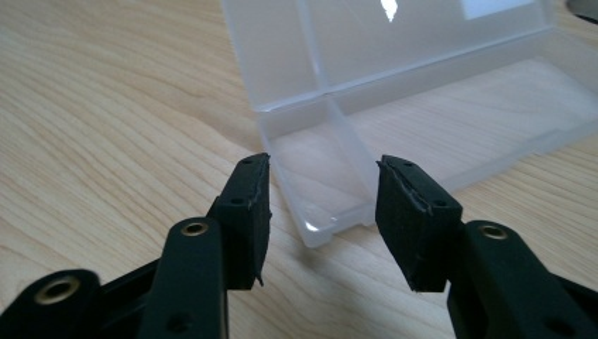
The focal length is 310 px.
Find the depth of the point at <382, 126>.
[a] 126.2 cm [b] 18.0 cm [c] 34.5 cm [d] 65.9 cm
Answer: [b] 18.0 cm
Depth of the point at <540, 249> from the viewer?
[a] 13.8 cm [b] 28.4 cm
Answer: [a] 13.8 cm
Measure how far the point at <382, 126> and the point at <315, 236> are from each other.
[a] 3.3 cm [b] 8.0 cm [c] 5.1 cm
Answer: [b] 8.0 cm
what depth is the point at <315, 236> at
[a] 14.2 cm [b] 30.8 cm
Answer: [a] 14.2 cm
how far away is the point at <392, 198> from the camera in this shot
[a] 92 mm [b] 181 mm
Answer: [a] 92 mm
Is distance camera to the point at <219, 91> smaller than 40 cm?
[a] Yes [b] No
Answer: [a] Yes
